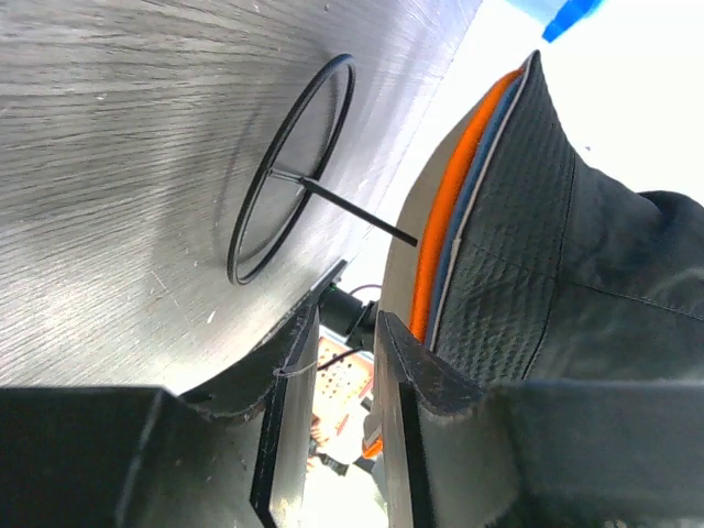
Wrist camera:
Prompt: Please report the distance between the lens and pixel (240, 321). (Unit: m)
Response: 0.339m, roughly.

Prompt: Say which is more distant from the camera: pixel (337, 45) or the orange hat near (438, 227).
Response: Pixel (337, 45) is farther.

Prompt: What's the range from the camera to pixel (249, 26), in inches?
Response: Roughly 6.0in from the viewpoint.

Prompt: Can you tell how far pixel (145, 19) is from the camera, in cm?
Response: Somewhere near 10.9cm.

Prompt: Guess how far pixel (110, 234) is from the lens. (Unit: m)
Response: Depth: 0.141m.

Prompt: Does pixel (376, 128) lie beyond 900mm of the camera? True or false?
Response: false

